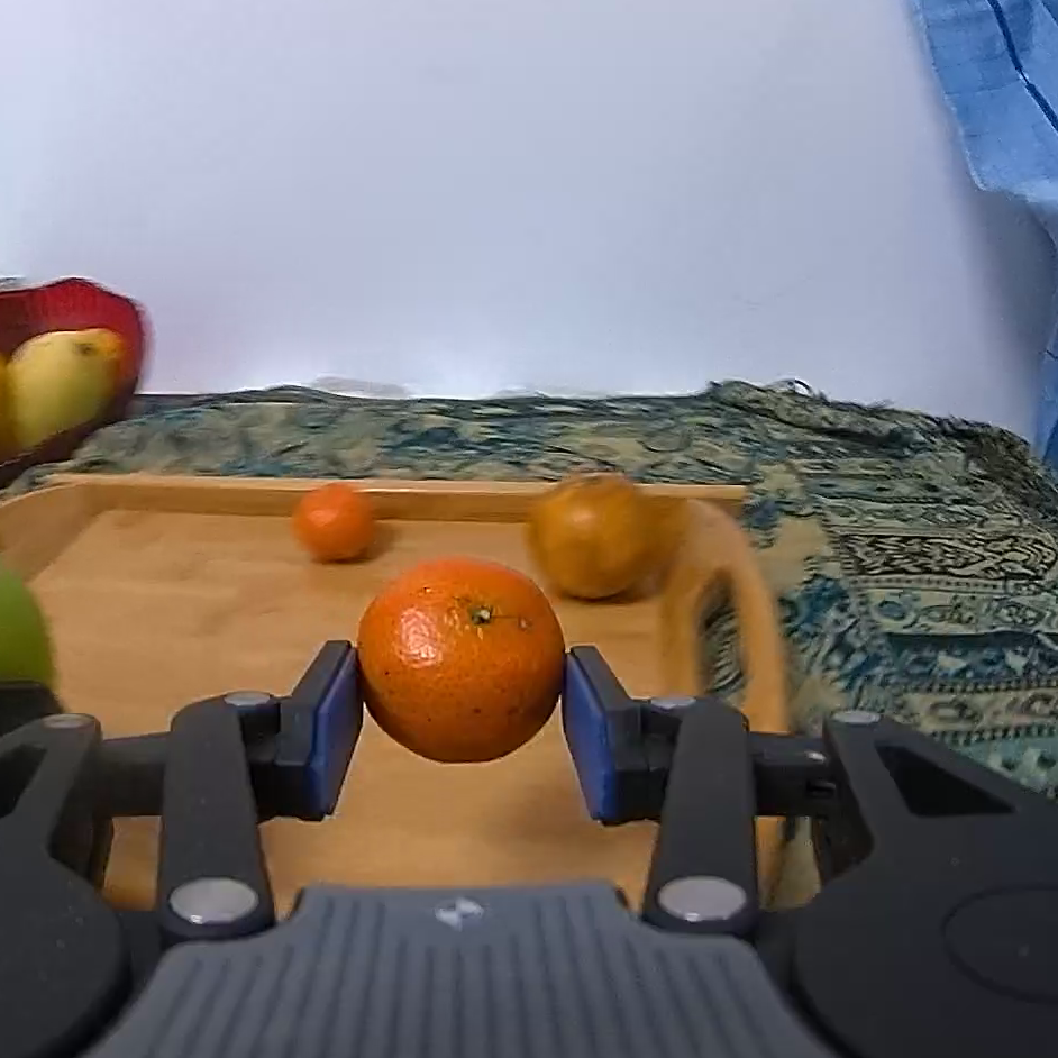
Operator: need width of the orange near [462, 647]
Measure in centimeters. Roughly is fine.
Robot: 3 centimeters
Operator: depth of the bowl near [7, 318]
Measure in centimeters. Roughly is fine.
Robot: 65 centimeters
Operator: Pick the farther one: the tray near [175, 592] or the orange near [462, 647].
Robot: the tray
